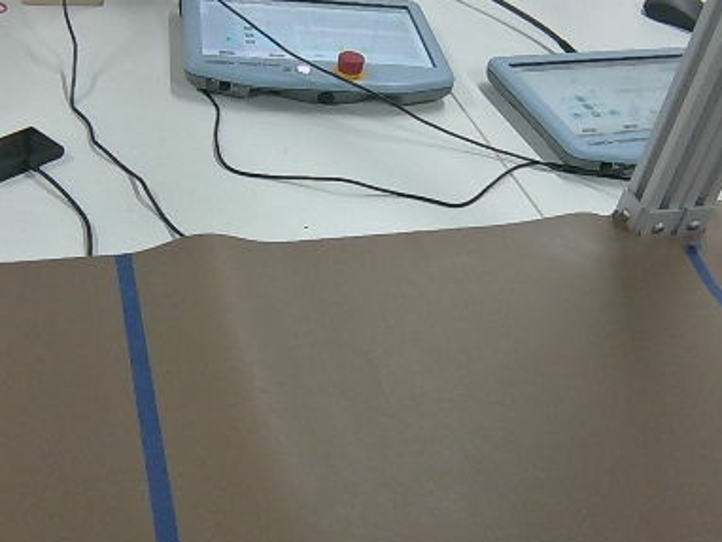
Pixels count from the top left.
The point at (263,303) is at a depth of 21.4 inches.
Of the two, the point at (564,12) and the point at (343,12), the farther is the point at (564,12).
Compared with the point at (63,510), the point at (603,76) is farther from the lens by 24.8 inches.
The point at (550,152) lies at a distance from the point at (392,78) of about 7.5 inches.
From where the picture was taken, the point at (550,152) is about 37.0 inches away.
In this image, the depth of the point at (392,78) is roughly 37.5 inches.
The point at (564,12) lies at a distance from the point at (603,76) of about 9.8 inches.
